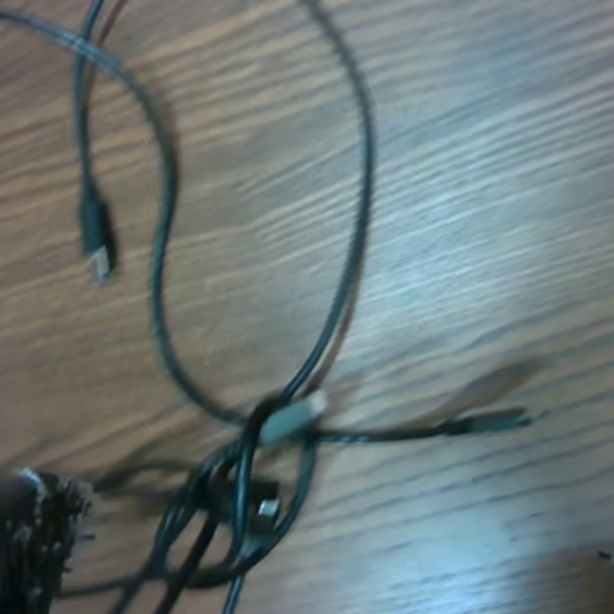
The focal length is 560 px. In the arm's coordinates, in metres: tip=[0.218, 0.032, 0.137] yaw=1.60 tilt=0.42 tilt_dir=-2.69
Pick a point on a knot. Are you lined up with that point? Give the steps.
Knot: at (246, 451)
Spot straight below the gripper: (421, 369)
Offset right in the image ≈ -0.081 m
Offset up in the image ≈ -0.041 m
Image right, in the arm's axes = (cos(yaw), sin(yaw)) = (cos(1.60), sin(1.60)) = (-0.029, 1.000)
Image up, in the arm's axes = (-sin(yaw), cos(yaw)) = (-1.000, -0.029)
Move = offset right · image right + offset up · image up = -0.081 · (-0.029, 1.000) + (-0.041) · (-1.000, -0.029) = (0.043, -0.080) m
Goal = tip + move = (0.218, 0.032) + (0.043, -0.080) = (0.261, -0.048) m
Distance to move = √(0.043² + (-0.080)²) = 0.091 m
Lined up (within 0.02 m)? 0.091 ≥ 0.02, so no
